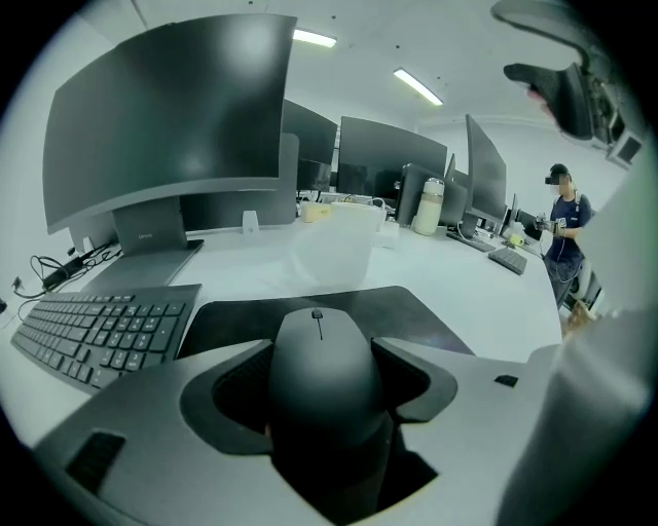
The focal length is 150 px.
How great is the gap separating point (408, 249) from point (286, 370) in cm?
37.5

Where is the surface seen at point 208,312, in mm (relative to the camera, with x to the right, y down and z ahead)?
(-122, 51, 131)

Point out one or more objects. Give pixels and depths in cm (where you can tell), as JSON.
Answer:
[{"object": "person", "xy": [564, 222]}, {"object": "black keyboard", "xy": [97, 334]}, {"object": "black mouse", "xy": [321, 360], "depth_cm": 8.3}]

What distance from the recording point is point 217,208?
0.322m

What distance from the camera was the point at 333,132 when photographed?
0.644 metres

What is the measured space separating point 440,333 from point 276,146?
11.59 inches

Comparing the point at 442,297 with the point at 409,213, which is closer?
the point at 442,297

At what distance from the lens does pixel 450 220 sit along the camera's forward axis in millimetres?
692

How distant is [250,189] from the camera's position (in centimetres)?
18.2

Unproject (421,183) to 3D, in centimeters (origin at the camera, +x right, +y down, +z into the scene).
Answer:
(36.5, -31.4, 51.7)

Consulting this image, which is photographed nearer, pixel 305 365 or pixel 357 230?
pixel 305 365

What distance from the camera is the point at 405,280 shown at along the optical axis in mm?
225

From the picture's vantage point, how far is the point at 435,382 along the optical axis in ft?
0.160

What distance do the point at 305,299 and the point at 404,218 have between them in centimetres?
57.2

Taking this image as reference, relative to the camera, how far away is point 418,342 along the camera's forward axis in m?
0.123

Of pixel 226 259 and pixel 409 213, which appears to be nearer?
pixel 226 259

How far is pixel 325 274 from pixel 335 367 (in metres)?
0.114

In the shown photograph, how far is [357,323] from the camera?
0.144 metres
